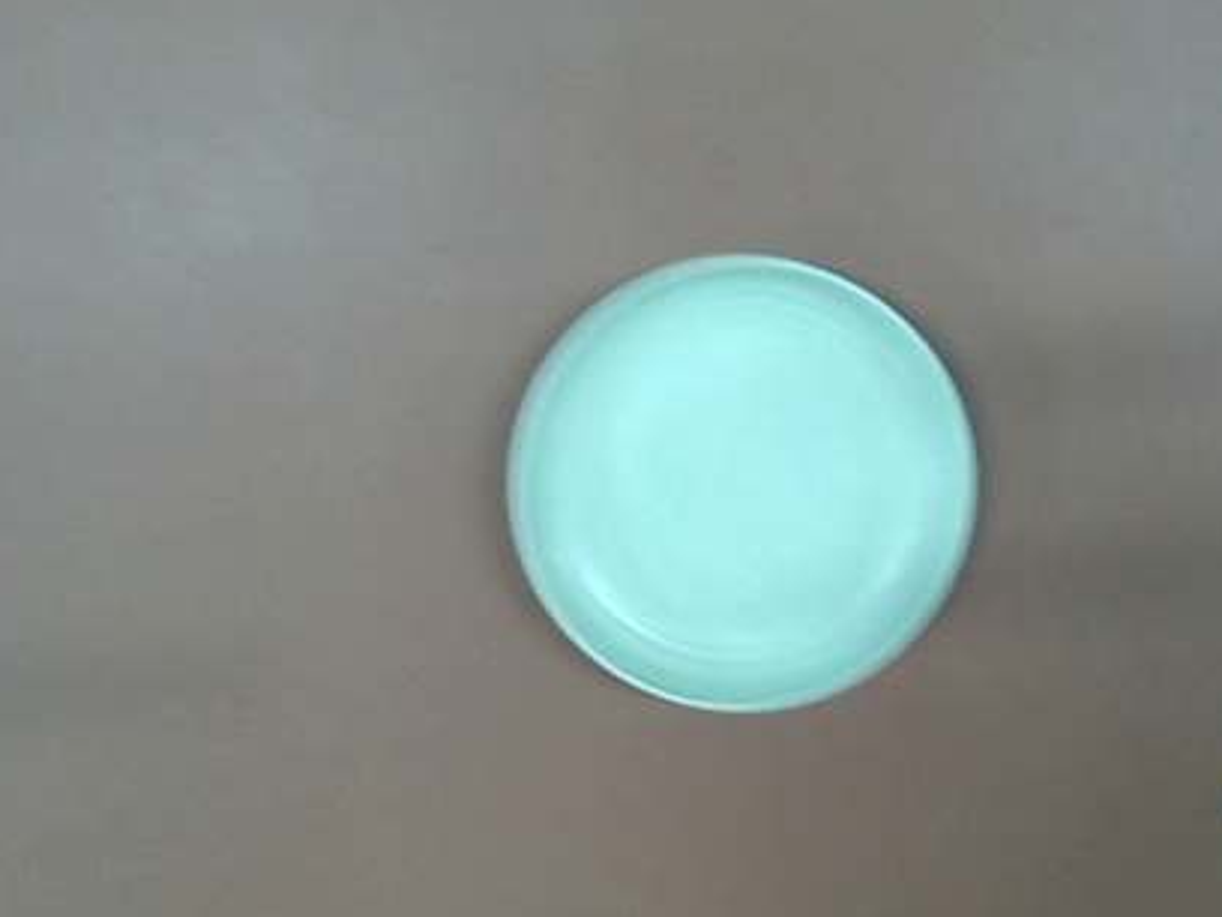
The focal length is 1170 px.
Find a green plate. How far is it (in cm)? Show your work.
Position in the image: (744, 445)
Opposite edges: (510, 482), (974, 482)
Apparent size = 974 - 510 = 464 px
Actual size ≈ 20.1 cm
Depth = focal length · actual size / apparent size = 1170 · 20.1 / 464 = 50.7 cm
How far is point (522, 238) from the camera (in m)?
0.49
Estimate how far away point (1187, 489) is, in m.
0.53
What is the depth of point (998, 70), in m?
0.48
